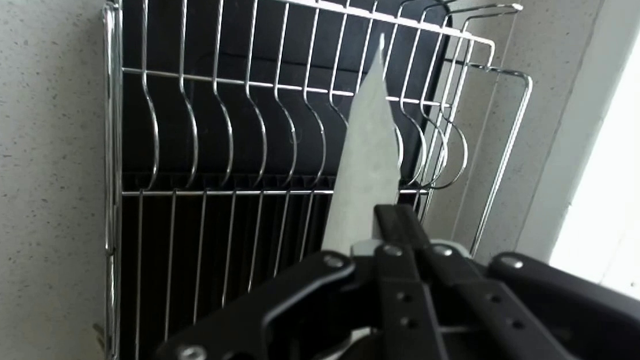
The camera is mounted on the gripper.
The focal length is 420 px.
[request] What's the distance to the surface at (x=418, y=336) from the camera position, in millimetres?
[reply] 84 millimetres
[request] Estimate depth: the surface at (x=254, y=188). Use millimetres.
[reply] 374 millimetres
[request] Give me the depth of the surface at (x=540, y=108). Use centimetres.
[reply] 50.0 centimetres
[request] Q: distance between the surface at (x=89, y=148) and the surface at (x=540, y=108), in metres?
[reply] 0.489 metres
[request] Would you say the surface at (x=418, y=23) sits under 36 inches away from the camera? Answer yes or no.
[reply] yes
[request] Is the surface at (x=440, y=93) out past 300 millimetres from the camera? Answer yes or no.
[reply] yes
